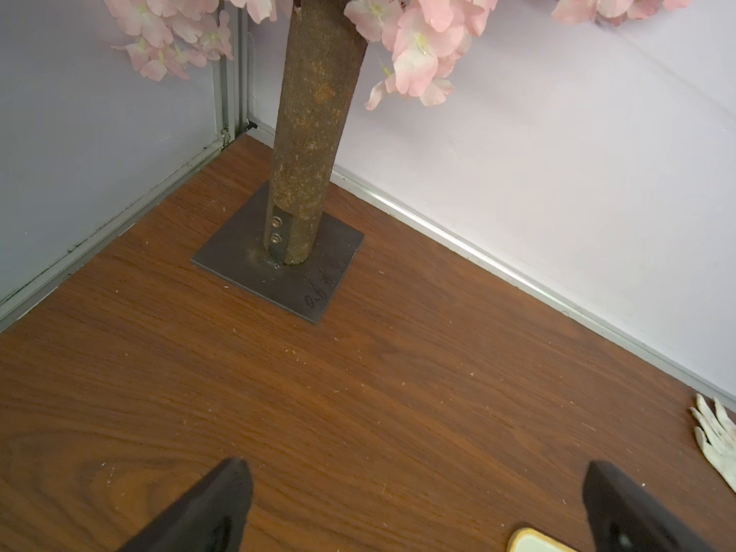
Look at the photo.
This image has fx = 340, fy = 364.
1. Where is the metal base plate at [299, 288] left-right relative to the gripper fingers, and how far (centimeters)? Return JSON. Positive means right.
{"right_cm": -13.1}
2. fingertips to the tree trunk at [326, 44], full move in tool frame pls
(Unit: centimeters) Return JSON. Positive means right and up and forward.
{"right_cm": -5.7, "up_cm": 11.1, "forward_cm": 19.0}
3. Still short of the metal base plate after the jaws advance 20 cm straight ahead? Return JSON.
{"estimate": true}
